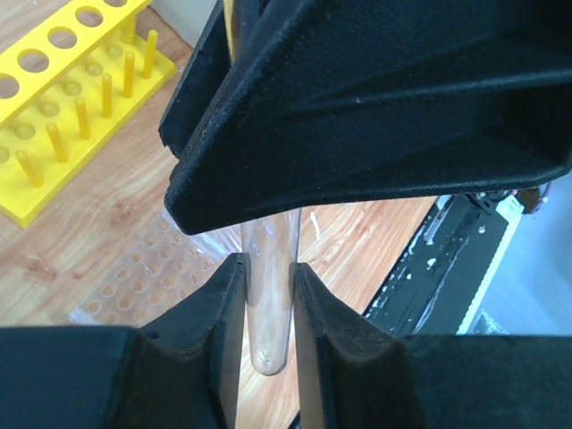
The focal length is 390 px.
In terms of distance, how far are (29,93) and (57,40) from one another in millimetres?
97

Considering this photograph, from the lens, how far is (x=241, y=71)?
0.211 ft

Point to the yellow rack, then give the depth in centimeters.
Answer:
[46, 107], 36.4 centimeters

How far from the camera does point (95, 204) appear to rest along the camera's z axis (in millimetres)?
372

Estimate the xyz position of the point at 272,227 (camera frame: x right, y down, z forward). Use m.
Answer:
(-0.004, 0.004, 0.116)

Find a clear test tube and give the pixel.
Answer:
(270,332)

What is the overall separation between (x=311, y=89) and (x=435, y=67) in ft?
0.071

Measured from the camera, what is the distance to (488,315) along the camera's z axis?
53.2 cm

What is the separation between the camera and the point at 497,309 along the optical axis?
0.539m

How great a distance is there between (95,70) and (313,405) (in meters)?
0.417

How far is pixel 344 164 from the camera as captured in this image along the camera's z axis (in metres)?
0.082

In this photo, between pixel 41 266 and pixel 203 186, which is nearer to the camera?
pixel 203 186

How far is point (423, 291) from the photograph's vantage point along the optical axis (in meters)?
0.500

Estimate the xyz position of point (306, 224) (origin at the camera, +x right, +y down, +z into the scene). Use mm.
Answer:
(23, 12, 459)

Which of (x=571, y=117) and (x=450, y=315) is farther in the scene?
(x=450, y=315)

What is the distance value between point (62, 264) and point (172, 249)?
0.102 metres

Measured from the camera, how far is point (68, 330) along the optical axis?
3.3cm

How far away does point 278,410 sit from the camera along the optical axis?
1.285 feet

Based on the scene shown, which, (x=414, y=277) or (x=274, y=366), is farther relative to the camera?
(x=414, y=277)
